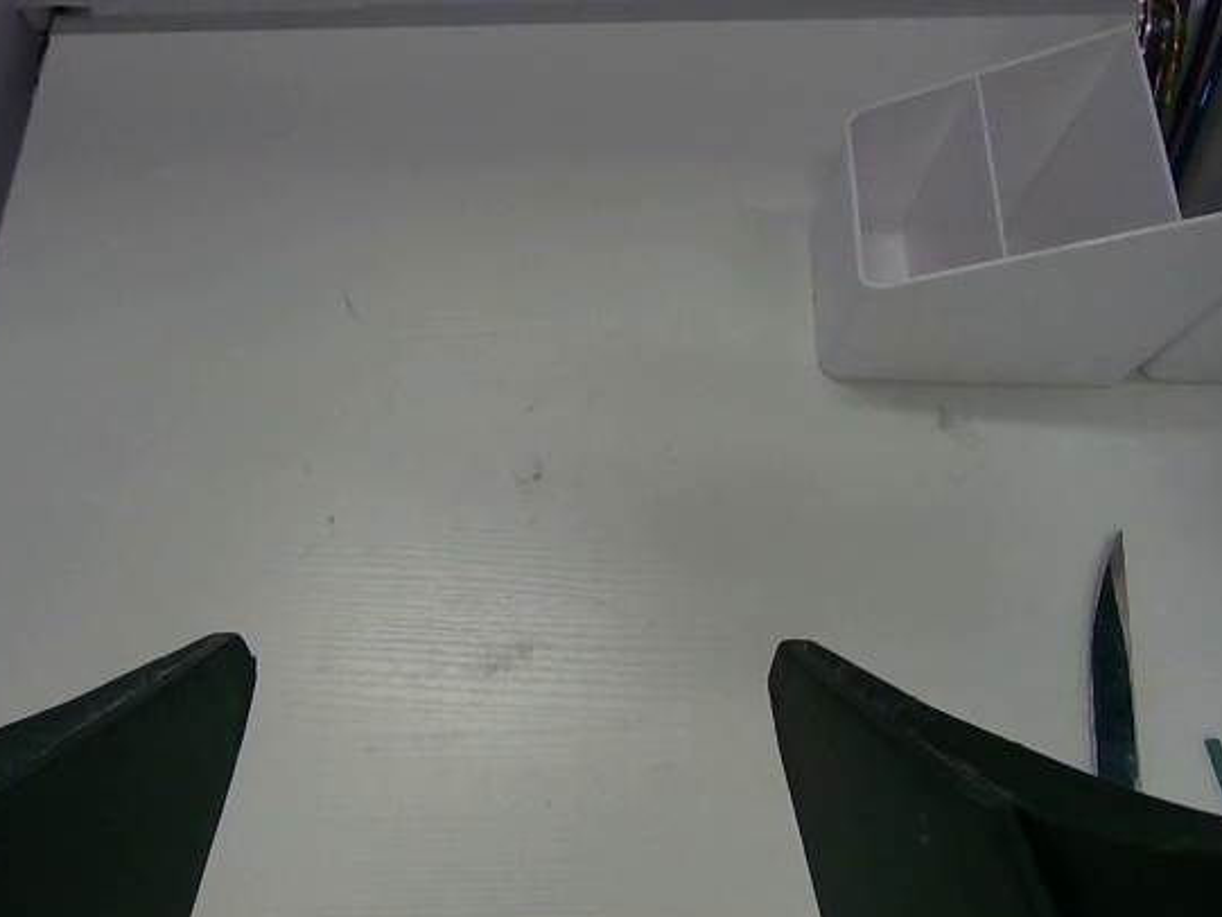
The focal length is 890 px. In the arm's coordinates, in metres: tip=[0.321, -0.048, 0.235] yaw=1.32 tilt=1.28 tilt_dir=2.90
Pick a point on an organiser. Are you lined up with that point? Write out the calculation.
Organiser: pixel (1004, 294)
Going straight down, the gripper lands at: (539, 809)
Error right in the image ≈ 0.184 m
Error up in the image ≈ 0.185 m
Image right, in the arm's axes = (cos(yaw), sin(yaw)) = (cos(1.32), sin(1.32)) = (0.248, 0.969)
Image up, in the arm's axes = (-sin(yaw), cos(yaw)) = (-0.969, 0.248)
Move = error right * image right + error up * image up = 0.184 * (0.248, 0.969) + 0.185 * (-0.969, 0.248) = (-0.134, 0.224) m
New position = tip + move = (0.321, -0.048) + (-0.134, 0.224) = (0.187, 0.176) m
Distance to move = sqrt((-0.134)^2 + 0.224^2) = 0.261 m
Lined up (within 0.02 m)? 0.261 >= 0.02, so no
